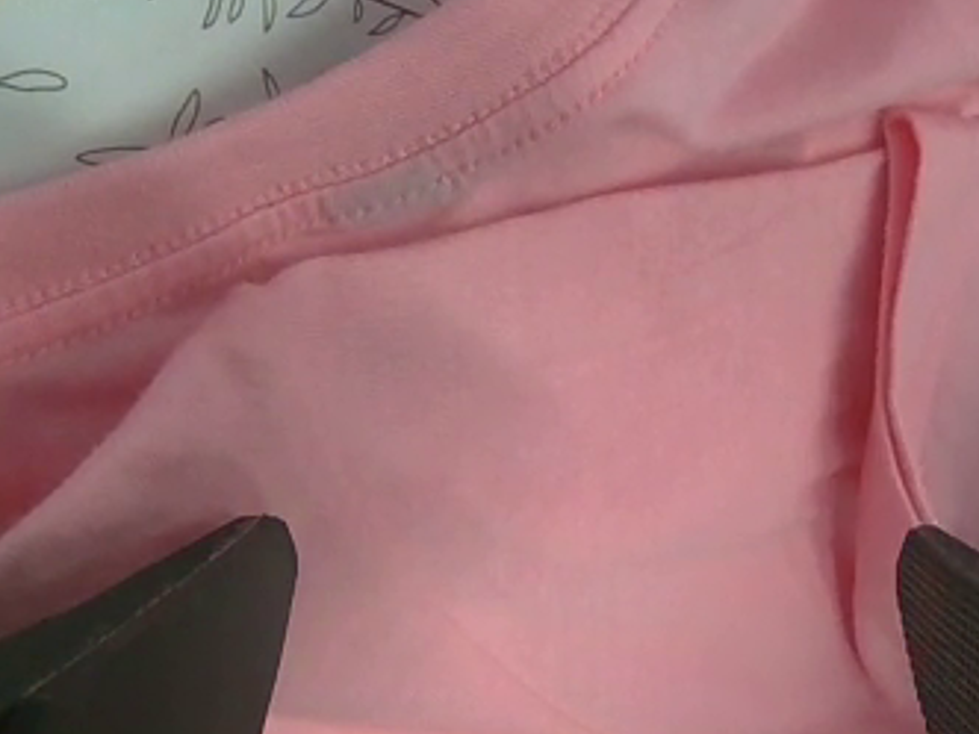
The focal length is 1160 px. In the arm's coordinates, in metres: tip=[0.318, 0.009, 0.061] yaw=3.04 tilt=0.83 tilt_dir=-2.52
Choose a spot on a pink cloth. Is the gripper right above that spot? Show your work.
Pink cloth: at (806, 216)
Going straight down, the gripper lands at: (423, 448)
Gap right in the image ~ 0.076 m
Gap up in the image ~ 0.028 m
Image right, in the arm's axes = (cos(yaw), sin(yaw)) = (cos(3.04), sin(3.04)) = (-0.995, 0.101)
Image up, in the arm's axes = (-sin(yaw), cos(yaw)) = (-0.101, -0.995)
Move = gap right * image right + gap up * image up = 0.076 * (-0.995, 0.101) + 0.028 * (-0.101, -0.995) = (-0.078, -0.020) m
Target = tip + move = (0.318, 0.009) + (-0.078, -0.020) = (0.240, -0.011) m
Distance to move = sqrt((-0.078)**2 + (-0.020)**2) = 0.081 m
Lined up (within 0.02 m)? 0.081 >= 0.02, so no
